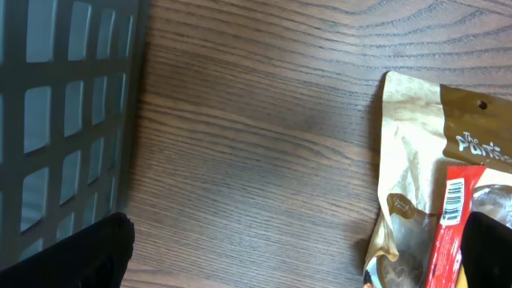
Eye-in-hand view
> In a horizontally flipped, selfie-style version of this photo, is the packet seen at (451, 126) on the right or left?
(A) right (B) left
(B)
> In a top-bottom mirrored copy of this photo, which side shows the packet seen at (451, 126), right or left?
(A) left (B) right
(B)
